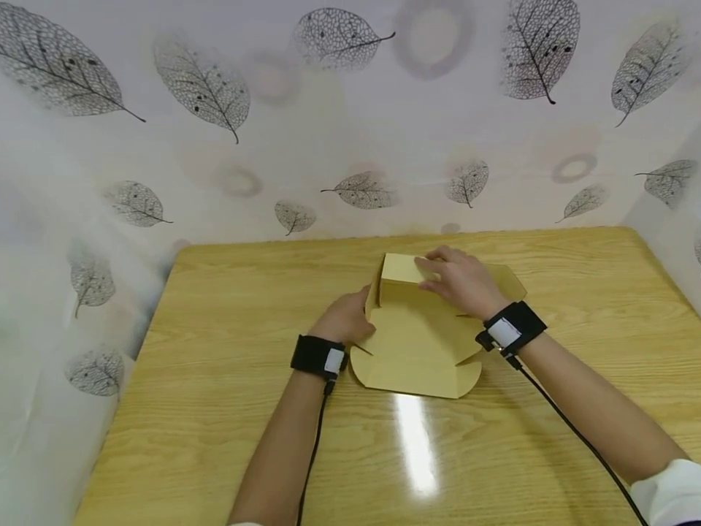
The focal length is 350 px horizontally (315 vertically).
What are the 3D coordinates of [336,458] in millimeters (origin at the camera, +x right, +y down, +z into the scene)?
(-18, 302, 485)

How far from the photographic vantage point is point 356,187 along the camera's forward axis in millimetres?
618

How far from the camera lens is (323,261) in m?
0.712

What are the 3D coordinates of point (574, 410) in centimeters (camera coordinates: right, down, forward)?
(26.1, 19.2, 37.9)

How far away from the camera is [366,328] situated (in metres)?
0.541

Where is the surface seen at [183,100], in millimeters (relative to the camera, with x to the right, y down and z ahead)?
(-213, -232, 467)

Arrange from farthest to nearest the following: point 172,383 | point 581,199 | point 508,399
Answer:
point 581,199
point 172,383
point 508,399

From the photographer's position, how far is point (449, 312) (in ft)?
2.001

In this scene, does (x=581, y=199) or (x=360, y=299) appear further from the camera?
(x=581, y=199)

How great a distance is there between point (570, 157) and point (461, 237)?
0.258 metres

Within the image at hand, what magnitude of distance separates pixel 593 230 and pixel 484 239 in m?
0.243

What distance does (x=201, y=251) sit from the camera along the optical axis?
0.744 m

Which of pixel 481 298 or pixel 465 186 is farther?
pixel 465 186

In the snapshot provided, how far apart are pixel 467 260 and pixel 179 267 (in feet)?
1.831

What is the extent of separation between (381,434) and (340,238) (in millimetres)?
423

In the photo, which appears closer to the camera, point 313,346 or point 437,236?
point 313,346

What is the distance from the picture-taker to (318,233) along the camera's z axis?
748mm

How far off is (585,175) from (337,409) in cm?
61.7

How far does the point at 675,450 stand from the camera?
327mm

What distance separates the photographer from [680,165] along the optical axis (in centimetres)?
56.4

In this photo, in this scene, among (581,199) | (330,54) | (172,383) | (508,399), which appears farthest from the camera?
(581,199)

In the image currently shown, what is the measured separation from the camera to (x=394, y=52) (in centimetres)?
41.1

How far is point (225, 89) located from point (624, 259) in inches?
30.75
